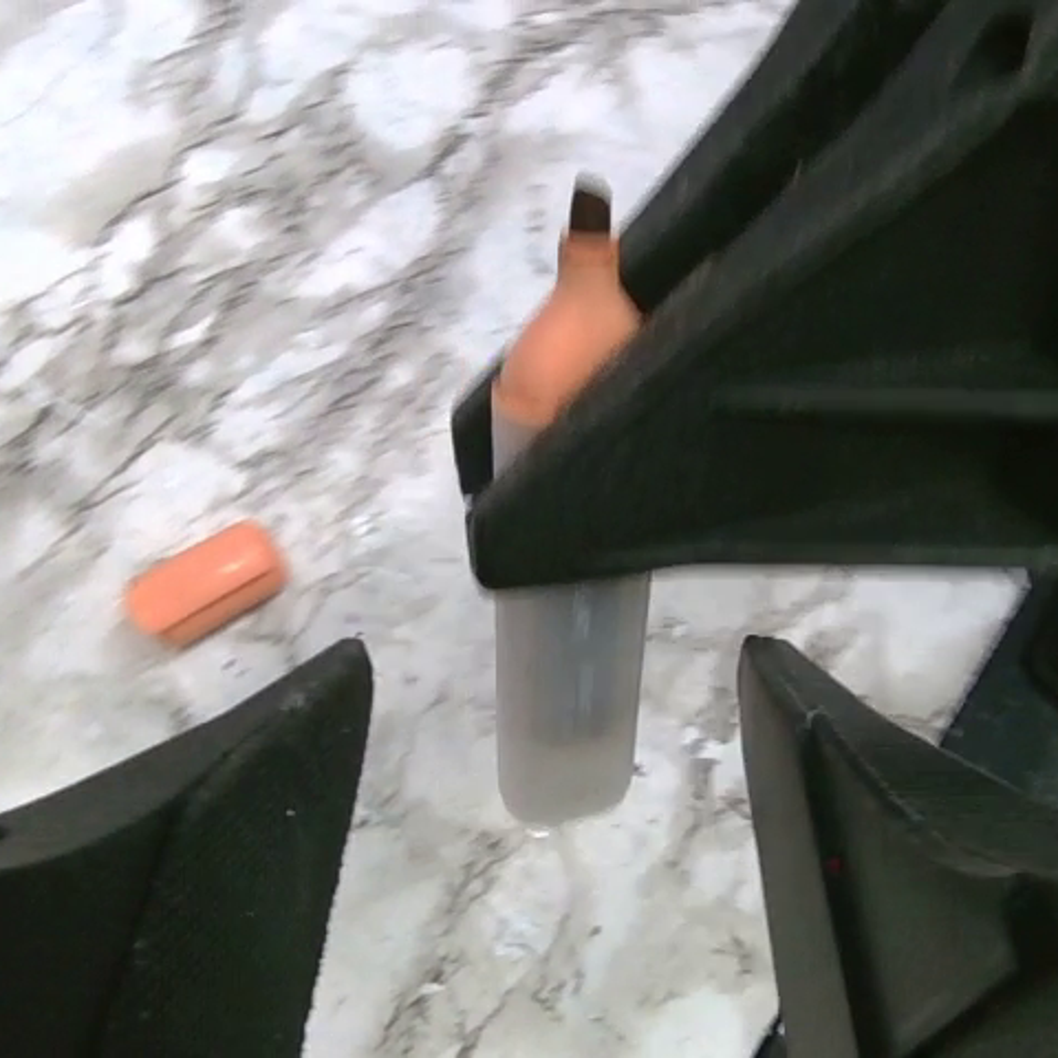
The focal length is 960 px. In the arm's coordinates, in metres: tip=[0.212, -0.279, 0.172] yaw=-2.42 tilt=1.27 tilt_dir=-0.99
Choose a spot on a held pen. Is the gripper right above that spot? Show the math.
Held pen: at (565, 708)
Spot straight below the gripper: (555, 659)
Offset right in the image: about 0.001 m
Offset up in the image: about -0.008 m
Image right, in the arm's axes = (cos(yaw), sin(yaw)) = (cos(-2.42), sin(-2.42)) = (-0.751, -0.661)
Image up, in the arm's axes = (-sin(yaw), cos(yaw)) = (0.661, -0.751)
Move = offset right * image right + offset up * image up = 0.001 * (-0.751, -0.661) + (-0.008) * (0.661, -0.751) = (-0.006, 0.005) m
Target = tip + move = (0.212, -0.279) + (-0.006, 0.005) = (0.206, -0.274) m
Length of the move = sqrt((-0.006)^2 + 0.005^2) = 0.008 m
Lined up (within 0.02 m)? 0.008 < 0.02, so yes
